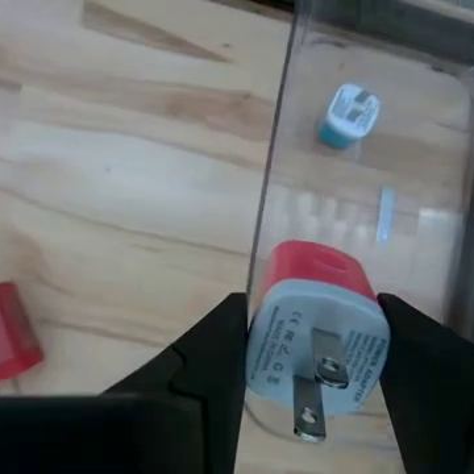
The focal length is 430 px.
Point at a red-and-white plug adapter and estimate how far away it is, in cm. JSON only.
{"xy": [319, 336], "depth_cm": 8.7}
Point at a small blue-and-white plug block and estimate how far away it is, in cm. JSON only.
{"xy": [354, 105], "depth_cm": 26.4}
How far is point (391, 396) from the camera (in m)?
0.090
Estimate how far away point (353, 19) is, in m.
0.299
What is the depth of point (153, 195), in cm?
28.3
